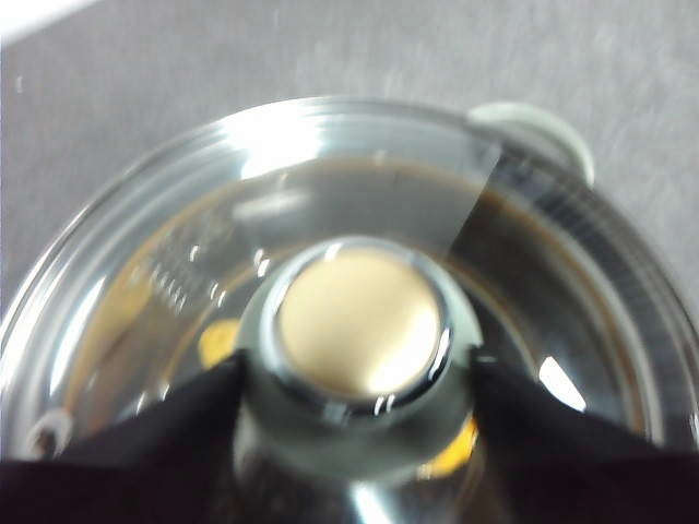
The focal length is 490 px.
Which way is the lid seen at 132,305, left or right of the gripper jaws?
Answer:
left
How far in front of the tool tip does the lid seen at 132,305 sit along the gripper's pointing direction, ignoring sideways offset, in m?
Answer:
0.062 m
